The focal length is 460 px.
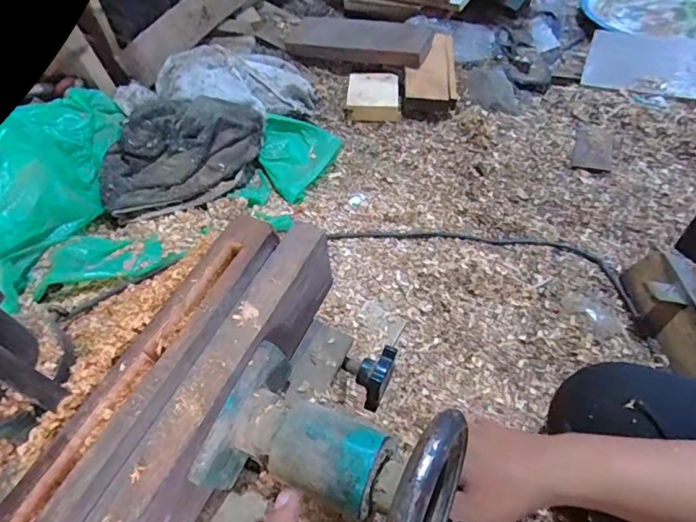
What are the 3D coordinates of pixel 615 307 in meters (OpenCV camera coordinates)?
(0.361, 0.063, 0.625)

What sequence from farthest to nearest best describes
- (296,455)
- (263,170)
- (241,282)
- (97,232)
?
(263,170)
(97,232)
(241,282)
(296,455)

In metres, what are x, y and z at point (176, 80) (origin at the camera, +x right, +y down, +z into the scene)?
(-0.266, -0.279, 0.716)

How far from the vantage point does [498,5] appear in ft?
3.628

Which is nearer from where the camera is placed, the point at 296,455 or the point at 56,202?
the point at 296,455

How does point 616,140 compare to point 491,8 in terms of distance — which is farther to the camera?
point 491,8

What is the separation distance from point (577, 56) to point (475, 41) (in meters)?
0.244

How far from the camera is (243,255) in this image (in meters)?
0.351

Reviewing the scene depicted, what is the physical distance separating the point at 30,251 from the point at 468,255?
533 millimetres

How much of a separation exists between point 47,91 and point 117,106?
0.399ft

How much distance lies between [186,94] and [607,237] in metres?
0.680

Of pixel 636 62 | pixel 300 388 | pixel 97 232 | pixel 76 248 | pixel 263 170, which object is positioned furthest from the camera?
pixel 636 62

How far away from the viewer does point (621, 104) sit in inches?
36.58

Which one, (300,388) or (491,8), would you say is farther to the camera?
(491,8)

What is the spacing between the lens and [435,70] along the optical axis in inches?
36.77

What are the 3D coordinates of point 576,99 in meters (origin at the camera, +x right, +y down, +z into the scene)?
(0.468, -0.332, 0.950)

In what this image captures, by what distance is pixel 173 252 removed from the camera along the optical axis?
1.862ft

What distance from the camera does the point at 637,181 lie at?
804 millimetres

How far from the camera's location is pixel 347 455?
11.04 inches

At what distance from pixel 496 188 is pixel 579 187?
5.63 inches

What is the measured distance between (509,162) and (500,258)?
0.852 ft

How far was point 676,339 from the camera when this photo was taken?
56.8cm

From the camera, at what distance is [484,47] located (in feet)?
3.573
